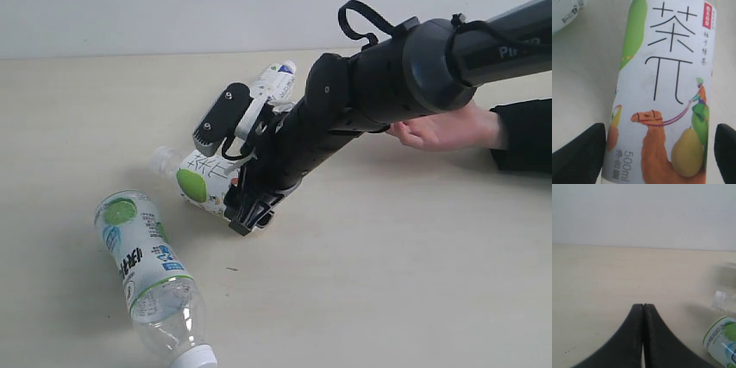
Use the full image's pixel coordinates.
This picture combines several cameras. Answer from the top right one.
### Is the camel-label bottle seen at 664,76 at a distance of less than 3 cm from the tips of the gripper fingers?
no

